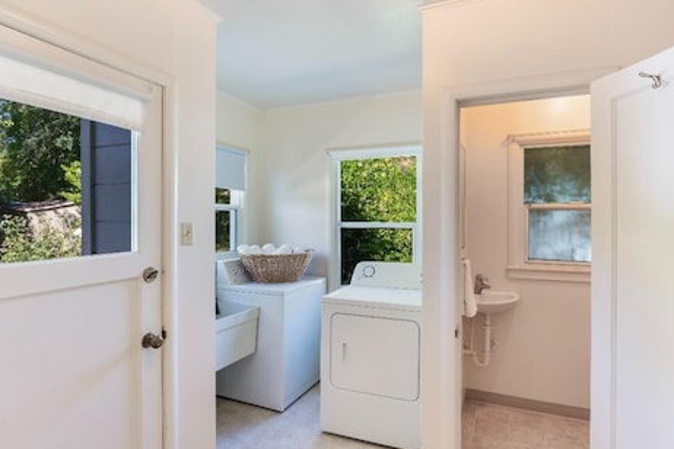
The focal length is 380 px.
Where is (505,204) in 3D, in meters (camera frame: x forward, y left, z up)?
(2.77, -1.29, 0.15)

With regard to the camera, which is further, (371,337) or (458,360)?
(371,337)

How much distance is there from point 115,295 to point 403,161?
2.40 m

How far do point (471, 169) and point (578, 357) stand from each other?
1533mm

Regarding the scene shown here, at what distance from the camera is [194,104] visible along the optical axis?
74.3 inches

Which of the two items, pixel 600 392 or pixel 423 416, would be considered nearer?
pixel 600 392

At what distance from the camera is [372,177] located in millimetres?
3392

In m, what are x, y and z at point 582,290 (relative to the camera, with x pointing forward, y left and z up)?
(2.54, -1.73, -0.46)

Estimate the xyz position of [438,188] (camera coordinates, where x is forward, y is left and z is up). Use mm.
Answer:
(1774, -494, 174)

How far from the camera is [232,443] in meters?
2.39

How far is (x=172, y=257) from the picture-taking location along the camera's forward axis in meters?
1.76

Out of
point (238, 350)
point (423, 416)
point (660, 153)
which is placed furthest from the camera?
point (238, 350)

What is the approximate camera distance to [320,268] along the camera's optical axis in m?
3.49

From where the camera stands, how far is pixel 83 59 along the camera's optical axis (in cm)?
141

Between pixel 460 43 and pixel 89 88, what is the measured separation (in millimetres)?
1591

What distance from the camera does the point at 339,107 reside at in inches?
133

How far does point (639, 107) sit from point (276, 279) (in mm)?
2490

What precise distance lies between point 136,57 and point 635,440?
2422 millimetres

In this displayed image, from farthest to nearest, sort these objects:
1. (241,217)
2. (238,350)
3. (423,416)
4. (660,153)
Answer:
1. (241,217)
2. (238,350)
3. (423,416)
4. (660,153)

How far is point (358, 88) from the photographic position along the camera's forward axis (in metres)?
3.03

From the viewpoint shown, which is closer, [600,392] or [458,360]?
[600,392]

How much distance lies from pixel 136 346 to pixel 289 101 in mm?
2423

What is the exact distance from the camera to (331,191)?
3472 millimetres
